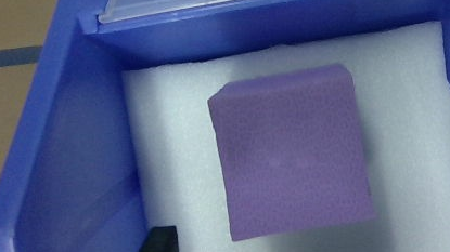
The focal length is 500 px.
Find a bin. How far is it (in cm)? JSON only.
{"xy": [65, 224], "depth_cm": 18.9}
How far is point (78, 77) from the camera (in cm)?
21.6
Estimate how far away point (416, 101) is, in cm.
25.7
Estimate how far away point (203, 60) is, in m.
0.266
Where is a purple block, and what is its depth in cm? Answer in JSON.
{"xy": [287, 129], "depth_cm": 20.9}
